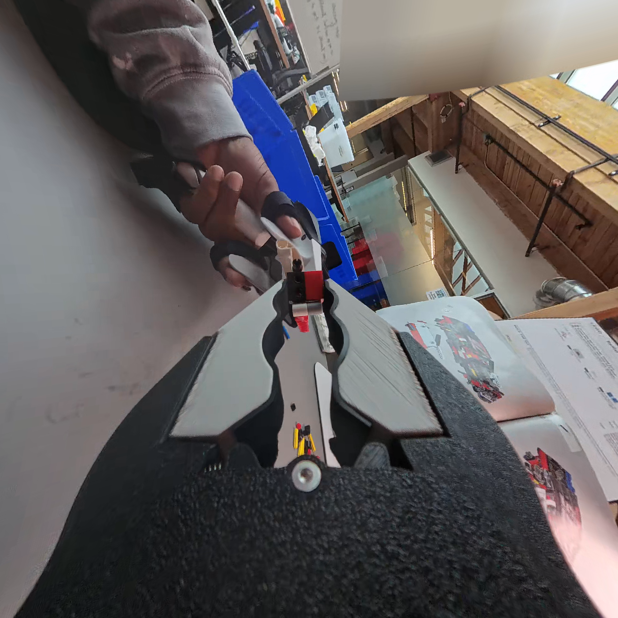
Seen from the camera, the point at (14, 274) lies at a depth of 126 mm.
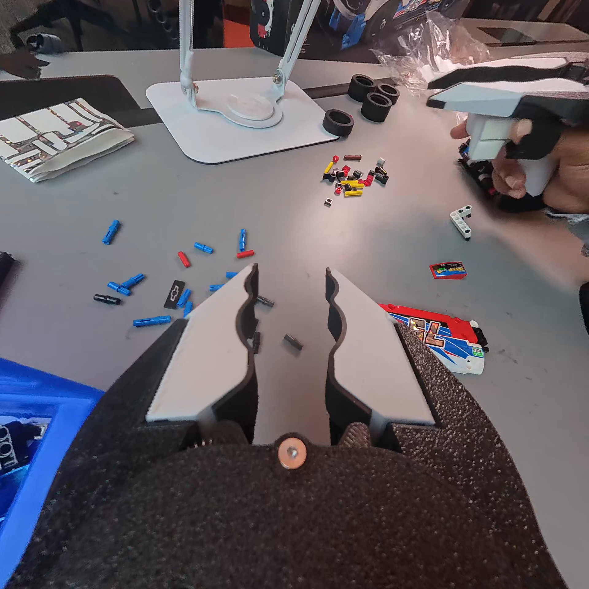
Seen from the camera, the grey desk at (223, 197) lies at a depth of 255 mm.
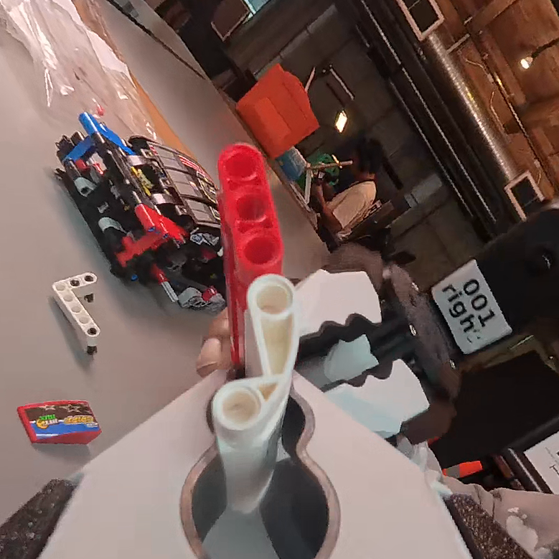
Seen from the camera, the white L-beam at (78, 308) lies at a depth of 293 mm.
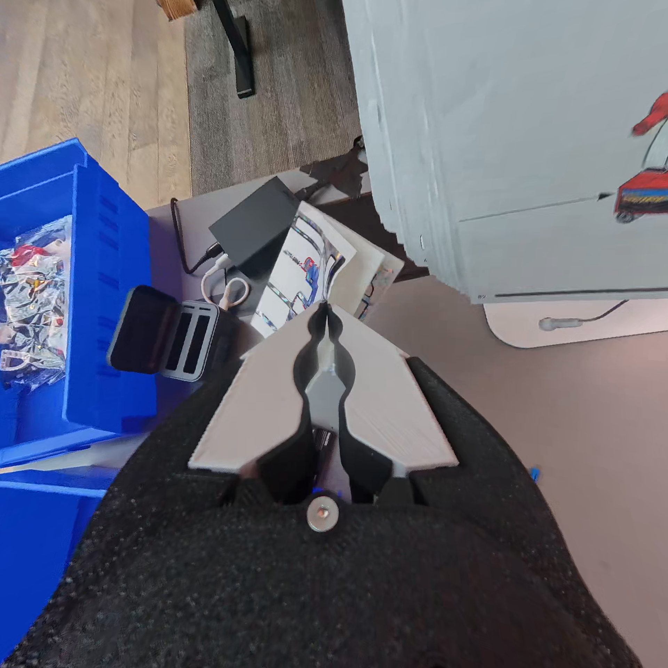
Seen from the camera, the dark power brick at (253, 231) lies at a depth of 308 mm.
